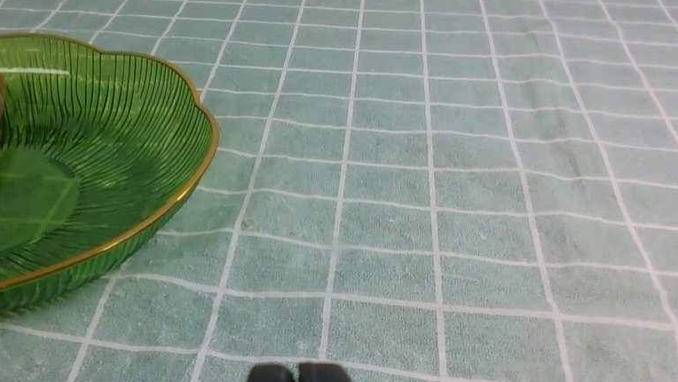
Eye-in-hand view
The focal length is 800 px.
Guess how far the green plate located at (111, 113) is from the lens.
Options: 46.9 cm | 26.3 cm
=> 46.9 cm
Along the viewing direction, how far away is pixel (88, 269)?
Options: 53.1 cm | 32.2 cm | 87.6 cm
=> 32.2 cm
Is pixel (50, 211) less than 25 cm away from where the picture was taken?
Options: No | Yes
=> No
Tell which is farther away: pixel (449, 229) or pixel (362, 319).
Options: pixel (449, 229) | pixel (362, 319)
=> pixel (449, 229)
Compare pixel (357, 192) with pixel (16, 346): which one is closer to the camera?
Options: pixel (16, 346) | pixel (357, 192)
=> pixel (16, 346)
If you measured straight from the green plate located at (111, 113) to pixel (50, 211) with a ruler, what would you get?
Options: 4.6 cm | 2.3 cm | 9.4 cm
=> 9.4 cm
